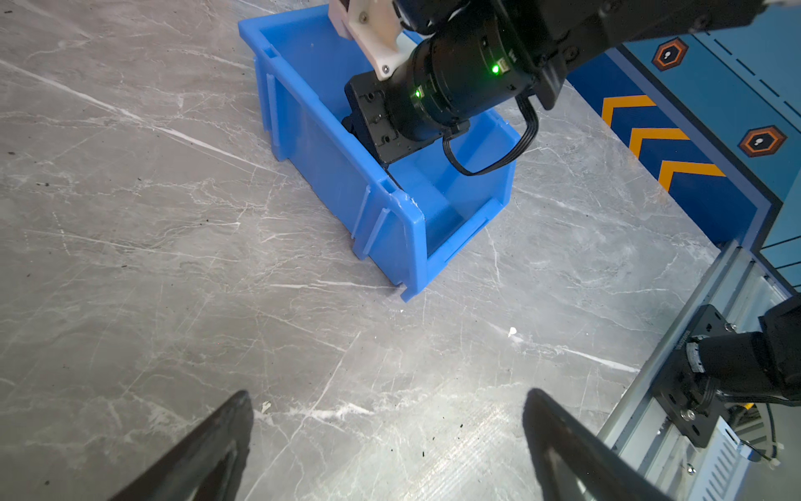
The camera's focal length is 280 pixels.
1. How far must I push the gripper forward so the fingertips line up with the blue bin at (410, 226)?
Around 11.3 cm forward.
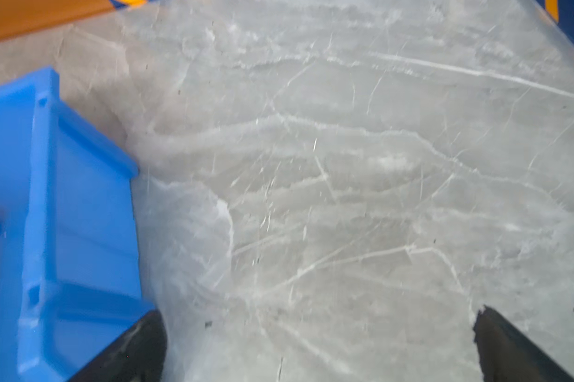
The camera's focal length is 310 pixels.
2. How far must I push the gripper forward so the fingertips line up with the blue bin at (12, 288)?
Around 13.7 cm forward.
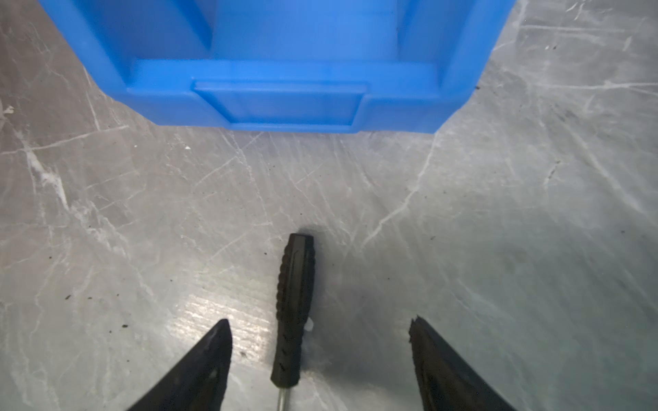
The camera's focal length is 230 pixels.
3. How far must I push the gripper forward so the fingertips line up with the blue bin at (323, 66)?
Around 5.0 cm forward.
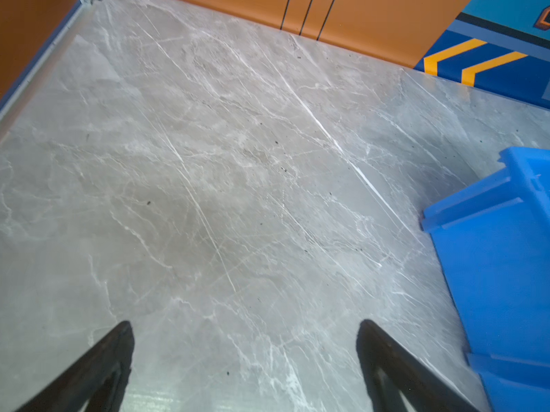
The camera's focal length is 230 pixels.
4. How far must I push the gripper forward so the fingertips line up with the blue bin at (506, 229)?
Around 11.4 cm forward.
